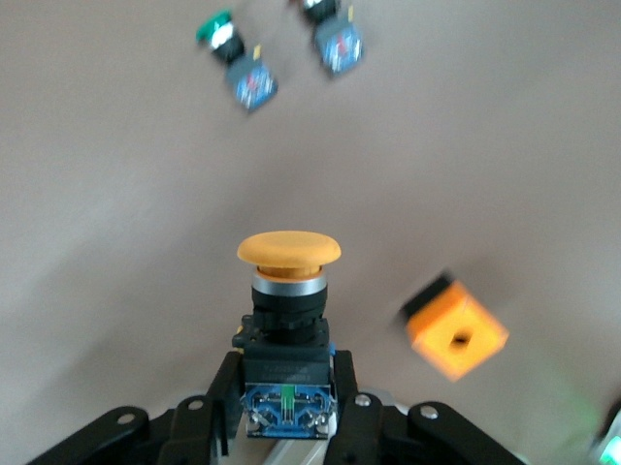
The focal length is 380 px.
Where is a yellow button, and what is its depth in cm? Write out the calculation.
Position in the image: (283, 254)
Edges: (238, 255), (340, 255)
Apparent size = 340 − 238 = 102 px
Actual size ≈ 3.9 cm
Distance from the camera = focal length × actual size / apparent size = 380 × 3.9 / 102 = 14.5 cm
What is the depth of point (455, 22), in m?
0.338
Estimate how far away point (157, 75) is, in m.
0.351
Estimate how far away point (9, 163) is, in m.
0.381
